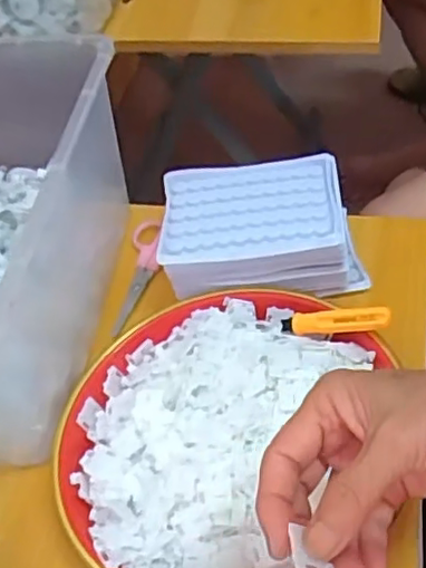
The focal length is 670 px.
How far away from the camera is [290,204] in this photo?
494 mm

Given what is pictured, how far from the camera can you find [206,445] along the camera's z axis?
404mm

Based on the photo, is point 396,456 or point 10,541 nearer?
point 396,456

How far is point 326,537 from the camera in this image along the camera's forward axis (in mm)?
254

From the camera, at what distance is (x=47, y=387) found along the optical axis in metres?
0.478

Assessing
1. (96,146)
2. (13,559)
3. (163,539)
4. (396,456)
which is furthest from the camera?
(96,146)

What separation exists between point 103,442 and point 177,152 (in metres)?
0.749

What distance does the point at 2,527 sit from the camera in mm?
435

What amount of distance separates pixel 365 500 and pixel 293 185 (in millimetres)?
299

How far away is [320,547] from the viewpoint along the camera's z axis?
0.254 metres

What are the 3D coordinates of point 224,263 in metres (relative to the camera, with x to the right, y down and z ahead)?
(0.010, -0.013, 0.479)

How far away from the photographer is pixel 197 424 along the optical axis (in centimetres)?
41.8

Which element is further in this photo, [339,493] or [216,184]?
[216,184]

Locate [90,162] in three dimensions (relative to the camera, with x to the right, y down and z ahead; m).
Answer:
(-0.092, -0.095, 0.565)

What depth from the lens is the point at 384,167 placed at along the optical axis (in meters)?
1.209

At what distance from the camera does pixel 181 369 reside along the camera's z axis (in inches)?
17.65

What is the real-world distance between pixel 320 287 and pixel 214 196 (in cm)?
10.4

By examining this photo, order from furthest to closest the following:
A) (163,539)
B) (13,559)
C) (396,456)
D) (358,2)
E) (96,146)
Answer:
(358,2) → (96,146) → (13,559) → (163,539) → (396,456)

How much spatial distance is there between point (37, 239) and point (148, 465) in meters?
0.203

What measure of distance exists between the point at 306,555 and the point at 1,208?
1.320 ft

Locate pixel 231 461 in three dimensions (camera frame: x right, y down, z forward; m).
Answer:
(0.012, 0.105, 0.396)

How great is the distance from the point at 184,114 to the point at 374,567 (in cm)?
86.8

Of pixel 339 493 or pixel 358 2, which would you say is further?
pixel 358 2
